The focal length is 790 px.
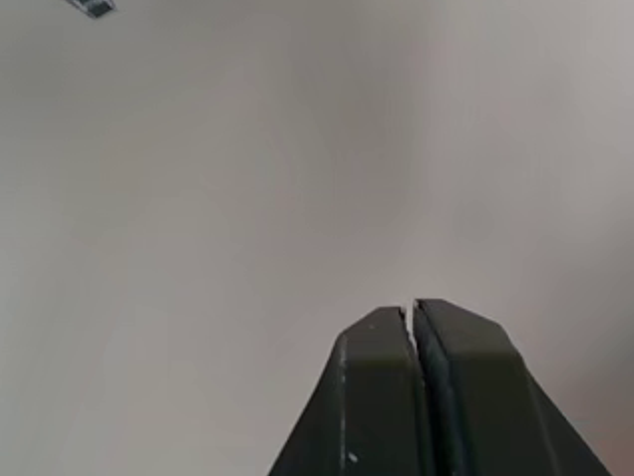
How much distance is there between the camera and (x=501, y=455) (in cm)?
6.4

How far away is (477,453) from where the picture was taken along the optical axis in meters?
0.064

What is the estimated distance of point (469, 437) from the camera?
66 millimetres

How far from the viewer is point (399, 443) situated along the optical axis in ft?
0.216

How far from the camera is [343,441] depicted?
0.067m

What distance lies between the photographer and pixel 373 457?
0.065m
